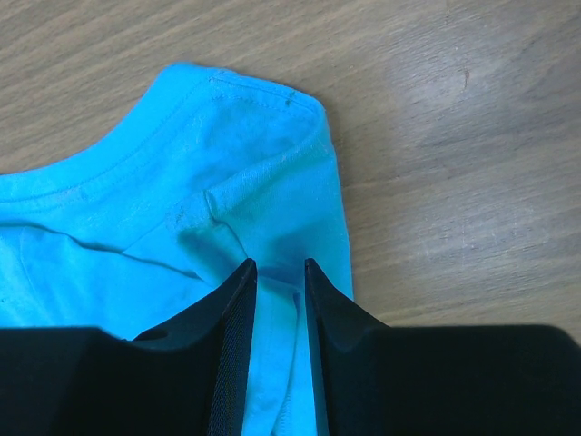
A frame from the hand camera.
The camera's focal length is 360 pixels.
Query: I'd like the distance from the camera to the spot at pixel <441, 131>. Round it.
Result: It's about 14cm away.
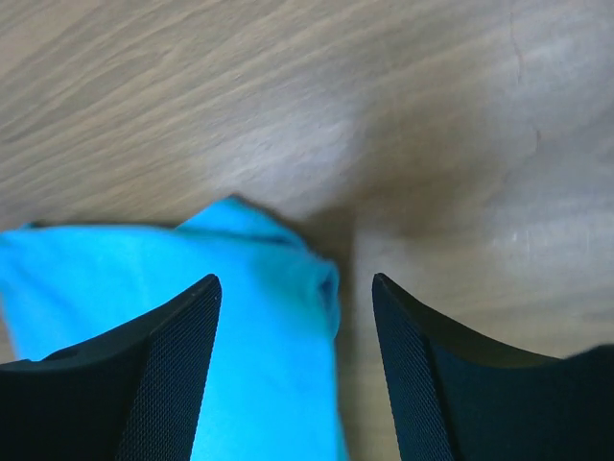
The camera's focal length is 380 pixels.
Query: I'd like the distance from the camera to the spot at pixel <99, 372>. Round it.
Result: It's about 7cm away.
